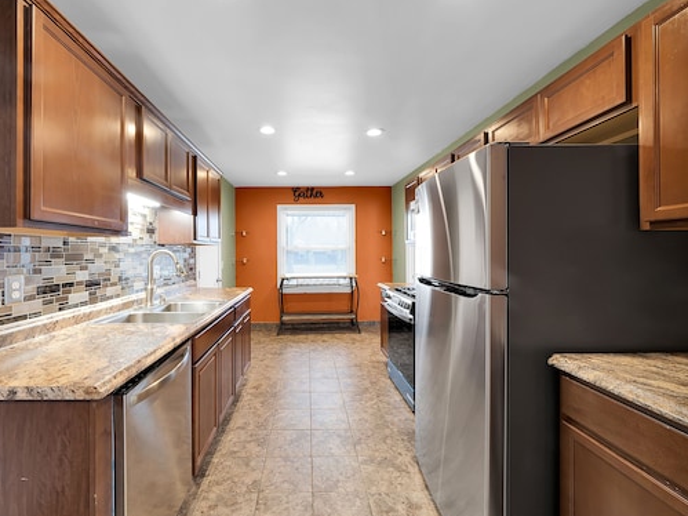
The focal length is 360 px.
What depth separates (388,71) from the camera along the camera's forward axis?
7.01ft

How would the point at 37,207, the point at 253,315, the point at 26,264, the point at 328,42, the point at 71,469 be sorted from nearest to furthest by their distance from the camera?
the point at 71,469 < the point at 37,207 < the point at 26,264 < the point at 328,42 < the point at 253,315

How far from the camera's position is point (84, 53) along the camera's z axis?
142 cm

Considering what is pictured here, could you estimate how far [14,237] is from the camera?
1473 millimetres

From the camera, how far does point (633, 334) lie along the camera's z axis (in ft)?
4.43

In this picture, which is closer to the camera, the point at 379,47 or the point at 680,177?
the point at 680,177

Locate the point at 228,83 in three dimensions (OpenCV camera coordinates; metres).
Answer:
(-0.74, -1.10, 2.22)

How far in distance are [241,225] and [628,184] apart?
5179mm

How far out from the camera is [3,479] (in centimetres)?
98

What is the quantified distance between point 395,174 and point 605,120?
11.5ft

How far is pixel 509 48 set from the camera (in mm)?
1939

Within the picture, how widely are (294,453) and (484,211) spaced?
1868 mm

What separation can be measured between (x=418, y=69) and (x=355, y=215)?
380cm

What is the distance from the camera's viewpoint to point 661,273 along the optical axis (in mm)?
1350

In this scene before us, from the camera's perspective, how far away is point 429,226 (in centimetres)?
189

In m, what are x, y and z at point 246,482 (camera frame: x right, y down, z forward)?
(-0.55, 1.24, 1.96)

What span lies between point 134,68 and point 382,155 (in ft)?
8.58

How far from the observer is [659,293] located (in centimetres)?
135

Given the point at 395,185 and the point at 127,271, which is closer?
the point at 127,271

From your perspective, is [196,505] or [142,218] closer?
[196,505]

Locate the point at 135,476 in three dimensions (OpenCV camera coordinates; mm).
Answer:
(-714, 747, 1184)

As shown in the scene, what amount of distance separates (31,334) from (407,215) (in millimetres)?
3966

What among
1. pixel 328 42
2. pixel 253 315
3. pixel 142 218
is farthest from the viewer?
pixel 253 315
